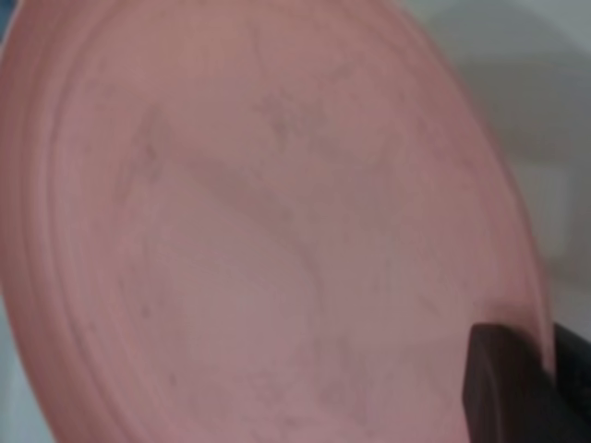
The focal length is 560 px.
Prompt: How far back from the lens is the surface at (574, 121)? (in millimetres) Return JSON.
Response: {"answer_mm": 144}

Prompt: Measure how far the surface at (574, 121) and the surface at (534, 63) are from each other. (in millimetres) Return JSON.
Response: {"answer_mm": 20}

Prompt: How far away from the viewer does the surface at (531, 21) sit? (in millimetres) Return JSON.
Response: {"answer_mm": 153}

Prompt: Give me the range from the camera to the surface at (526, 94). (in millimetres) Return JSON.
Response: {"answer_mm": 153}

Prompt: How far from the camera would you say the surface at (549, 363) is? (in millimetres) Return JSON.
Response: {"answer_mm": 115}

